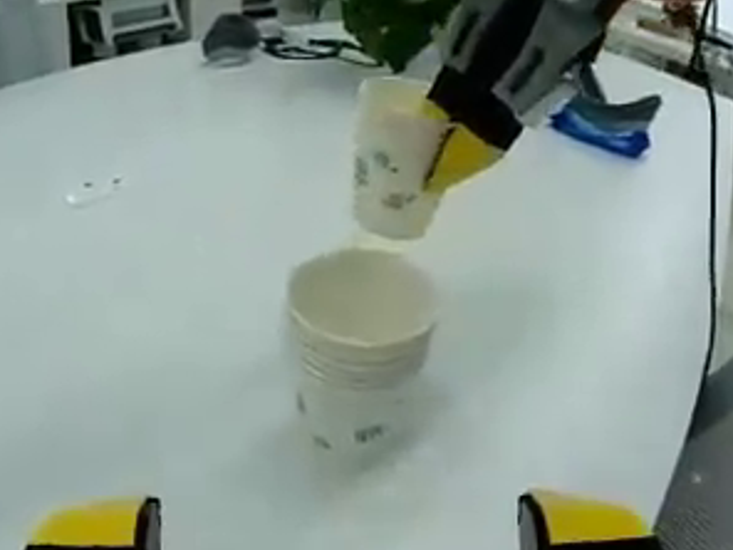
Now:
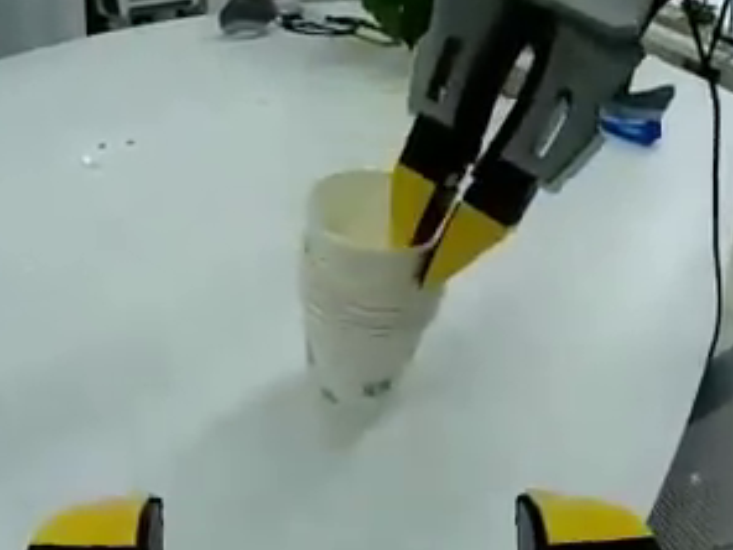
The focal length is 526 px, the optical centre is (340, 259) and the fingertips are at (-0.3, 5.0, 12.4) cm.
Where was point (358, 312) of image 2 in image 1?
[350, 368]
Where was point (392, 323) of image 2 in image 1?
[384, 375]
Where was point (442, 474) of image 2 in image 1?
[438, 505]
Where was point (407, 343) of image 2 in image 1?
[399, 389]
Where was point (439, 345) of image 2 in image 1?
[433, 376]
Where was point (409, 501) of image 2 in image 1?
[407, 533]
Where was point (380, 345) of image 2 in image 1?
[370, 395]
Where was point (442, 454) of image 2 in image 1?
[438, 486]
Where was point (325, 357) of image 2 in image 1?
[316, 407]
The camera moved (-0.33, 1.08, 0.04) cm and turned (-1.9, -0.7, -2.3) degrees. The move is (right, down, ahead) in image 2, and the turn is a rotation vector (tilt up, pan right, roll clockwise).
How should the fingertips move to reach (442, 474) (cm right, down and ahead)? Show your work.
Match in image 1: (438, 505)
Lens distortion: too large to triangulate
Depth ≈ 27.7 cm
Right of the camera ≈ 5.8 cm
Down from the camera ≈ 12.2 cm
From the fingertips = (right, down, depth) − fingertips = (5.8, 12.2, 27.7) − (-0.3, 5.0, 12.4) = (6.1, 7.2, 15.3) cm
Is that point where the fingertips would close? no
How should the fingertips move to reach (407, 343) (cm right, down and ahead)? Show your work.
Match in image 1: (399, 389)
Lens distortion: too large to triangulate
Depth ≈ 25.8 cm
Right of the camera = (x − centre x) × depth ÷ focal length = (407 − 340) × 25.8 ÷ 526 = 3.3 cm
Down from the camera = (y − centre y) × depth ÷ focal length = (343 − 259) × 25.8 ÷ 526 = 4.1 cm
From the fingertips = (right, down, depth) − fingertips = (3.3, 4.1, 25.8) − (-0.3, 5.0, 12.4) = (3.6, -0.9, 13.4) cm
Is that point where the fingertips would close? no
